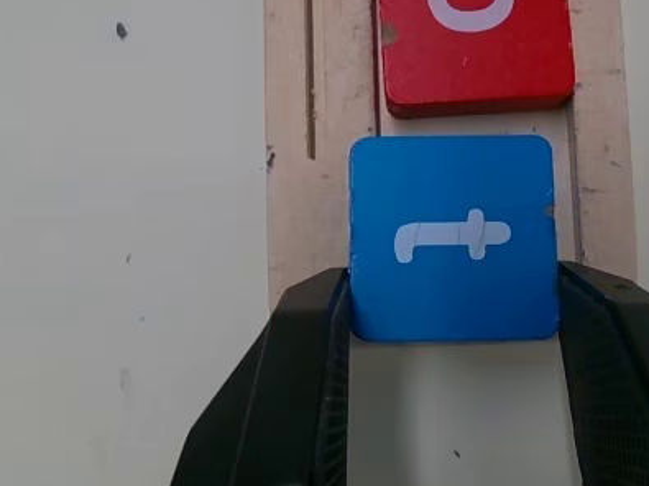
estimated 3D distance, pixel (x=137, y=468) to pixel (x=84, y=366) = 2.0 centimeters
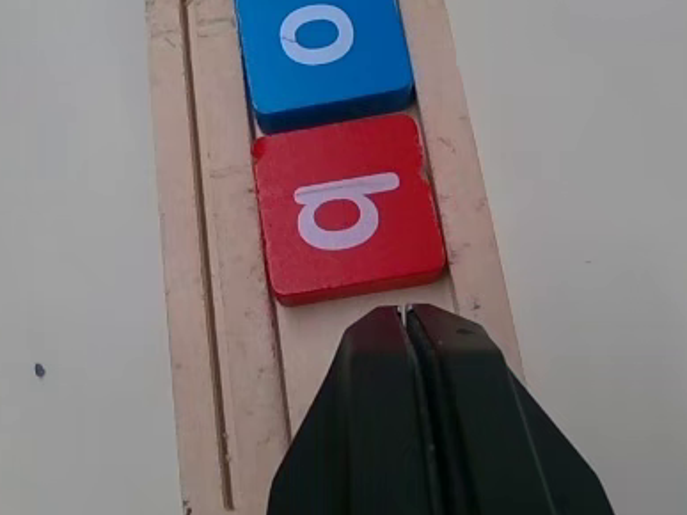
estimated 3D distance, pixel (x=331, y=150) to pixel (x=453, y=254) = 2.7 centimeters
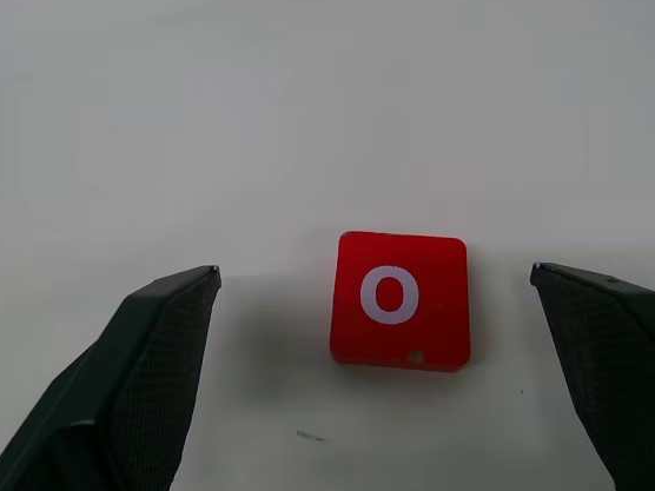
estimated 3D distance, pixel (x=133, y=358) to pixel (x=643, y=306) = 7.7 centimeters
